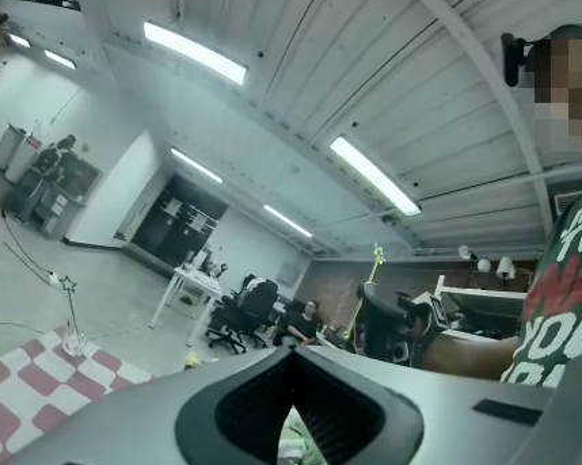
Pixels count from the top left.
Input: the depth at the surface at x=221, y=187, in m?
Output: That's 4.70 m.
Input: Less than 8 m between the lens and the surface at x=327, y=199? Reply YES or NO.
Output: YES.
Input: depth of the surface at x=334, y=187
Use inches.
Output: 128 in from the camera.
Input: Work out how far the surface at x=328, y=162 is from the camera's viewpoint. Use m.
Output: It's 2.72 m away.
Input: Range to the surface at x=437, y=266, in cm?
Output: Roughly 283 cm.
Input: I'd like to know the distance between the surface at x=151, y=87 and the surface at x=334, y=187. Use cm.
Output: About 356 cm apart.
